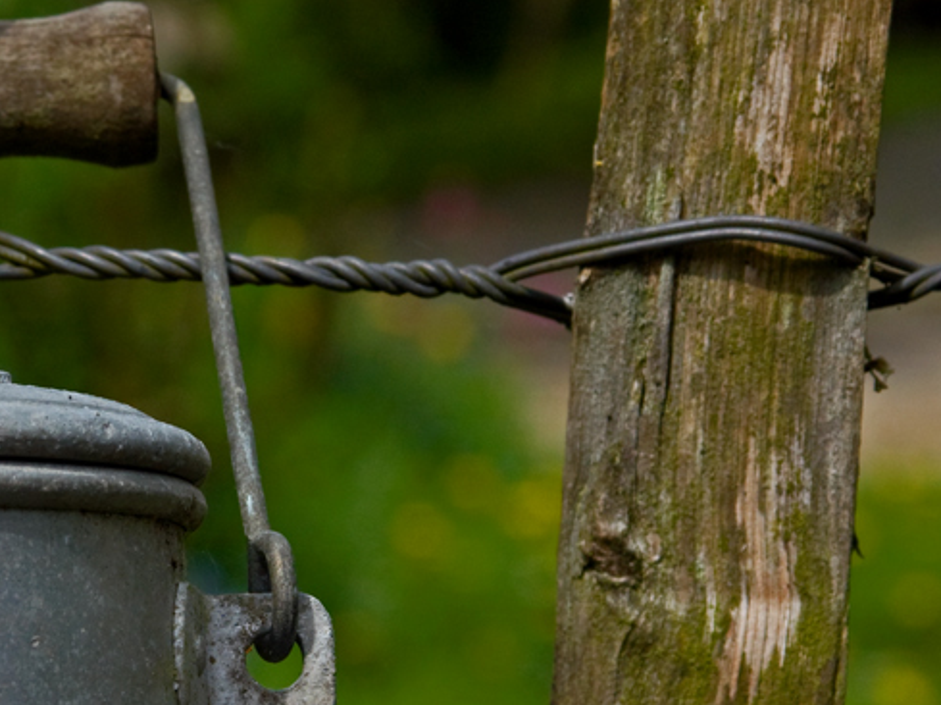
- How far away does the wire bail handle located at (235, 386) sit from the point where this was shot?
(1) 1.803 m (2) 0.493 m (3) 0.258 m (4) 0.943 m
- (2) 0.493 m
